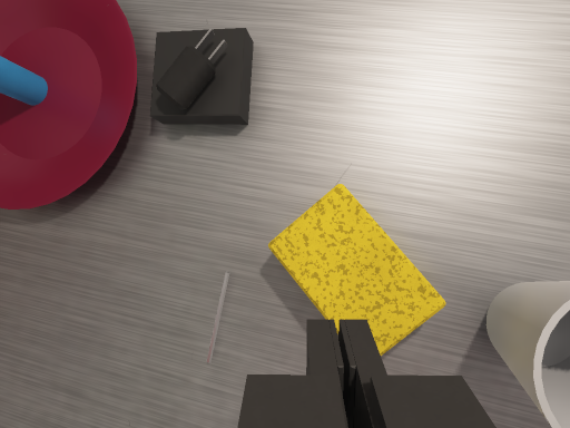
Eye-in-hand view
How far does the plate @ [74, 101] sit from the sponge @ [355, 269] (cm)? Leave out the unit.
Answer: 25.9
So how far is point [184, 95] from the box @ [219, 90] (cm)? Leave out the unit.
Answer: 2.6
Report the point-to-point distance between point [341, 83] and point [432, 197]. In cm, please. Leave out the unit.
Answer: 10.2
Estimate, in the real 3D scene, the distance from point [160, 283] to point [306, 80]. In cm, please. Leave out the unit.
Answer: 18.5
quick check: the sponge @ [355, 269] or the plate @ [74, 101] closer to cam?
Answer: sponge
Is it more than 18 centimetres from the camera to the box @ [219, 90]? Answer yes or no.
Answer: Yes
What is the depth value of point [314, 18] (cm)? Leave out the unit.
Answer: 26.7
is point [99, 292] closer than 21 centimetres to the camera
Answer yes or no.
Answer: No
